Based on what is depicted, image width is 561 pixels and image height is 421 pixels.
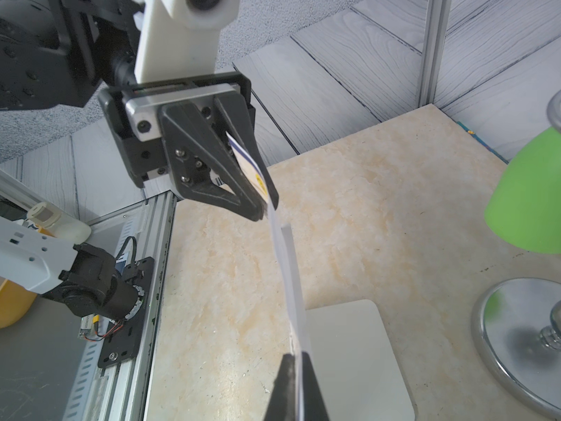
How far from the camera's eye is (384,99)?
587 millimetres

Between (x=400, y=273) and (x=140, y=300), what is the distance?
1.566 ft

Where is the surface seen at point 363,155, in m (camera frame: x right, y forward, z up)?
(0.193, 0.537, 0.117)

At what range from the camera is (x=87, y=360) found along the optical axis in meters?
0.443

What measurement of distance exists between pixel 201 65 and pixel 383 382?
14.29 inches

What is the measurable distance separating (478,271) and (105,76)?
1.567ft

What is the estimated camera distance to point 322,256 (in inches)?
16.37

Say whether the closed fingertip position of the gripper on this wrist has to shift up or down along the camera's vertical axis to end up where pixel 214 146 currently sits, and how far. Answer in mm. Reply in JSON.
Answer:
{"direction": "up", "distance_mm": 90}

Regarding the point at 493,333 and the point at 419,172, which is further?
the point at 419,172

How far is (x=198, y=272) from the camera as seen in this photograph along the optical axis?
0.490 m

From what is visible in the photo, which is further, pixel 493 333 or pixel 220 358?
pixel 220 358

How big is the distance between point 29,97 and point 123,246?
0.448 metres

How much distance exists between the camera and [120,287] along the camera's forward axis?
441 millimetres

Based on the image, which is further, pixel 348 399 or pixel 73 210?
pixel 73 210

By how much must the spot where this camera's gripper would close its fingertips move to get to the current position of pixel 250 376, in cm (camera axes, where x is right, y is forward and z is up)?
(-5.1, 24.7, -17.3)

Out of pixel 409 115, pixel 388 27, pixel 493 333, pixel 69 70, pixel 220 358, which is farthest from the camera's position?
pixel 409 115

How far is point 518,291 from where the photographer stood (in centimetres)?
27.6

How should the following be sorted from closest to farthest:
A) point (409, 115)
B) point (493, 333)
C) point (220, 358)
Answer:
point (493, 333) → point (220, 358) → point (409, 115)

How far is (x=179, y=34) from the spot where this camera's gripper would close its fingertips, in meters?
0.167

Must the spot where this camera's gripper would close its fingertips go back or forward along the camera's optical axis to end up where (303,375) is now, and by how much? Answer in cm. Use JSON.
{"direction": "back", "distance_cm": 1.9}

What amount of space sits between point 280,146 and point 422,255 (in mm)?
418

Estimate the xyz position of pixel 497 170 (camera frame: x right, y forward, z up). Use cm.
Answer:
(39.8, 40.6, 6.8)

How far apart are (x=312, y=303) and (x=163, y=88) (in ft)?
1.075

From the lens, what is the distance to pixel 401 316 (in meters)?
0.319

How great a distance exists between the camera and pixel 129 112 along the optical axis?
0.138 meters

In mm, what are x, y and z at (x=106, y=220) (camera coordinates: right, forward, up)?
(-477, 688, -27)

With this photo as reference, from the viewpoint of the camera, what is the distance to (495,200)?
0.221 metres
